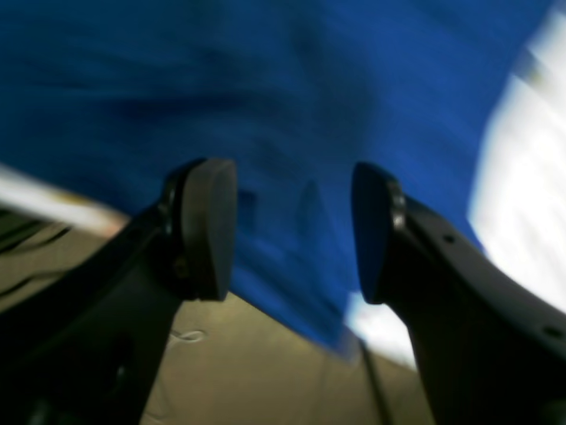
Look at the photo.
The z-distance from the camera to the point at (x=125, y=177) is 18.3 centimetres.
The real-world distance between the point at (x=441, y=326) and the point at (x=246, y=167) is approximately 13.9 centimetres.
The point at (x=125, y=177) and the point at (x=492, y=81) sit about 21.4 centimetres from each other.
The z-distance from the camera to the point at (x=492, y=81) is 17.9 centimetres.
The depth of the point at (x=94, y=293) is 6.1 centimetres.
